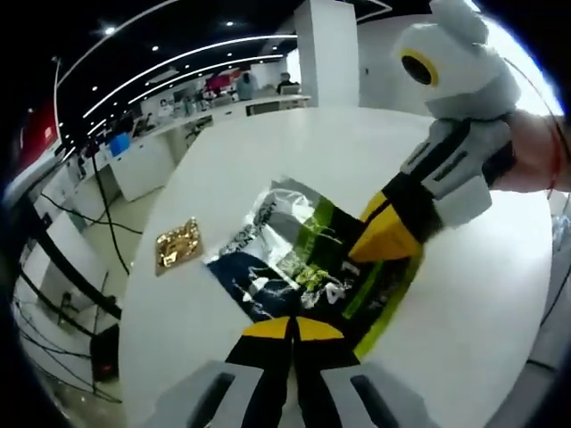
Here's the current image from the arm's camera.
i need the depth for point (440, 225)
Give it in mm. 77 mm.
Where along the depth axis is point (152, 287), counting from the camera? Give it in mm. 146 mm.
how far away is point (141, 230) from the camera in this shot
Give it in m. 1.471 m.
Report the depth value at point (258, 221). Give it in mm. 183 mm.
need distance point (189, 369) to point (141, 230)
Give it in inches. 80.2 in.
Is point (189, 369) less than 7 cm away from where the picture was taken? Nope.
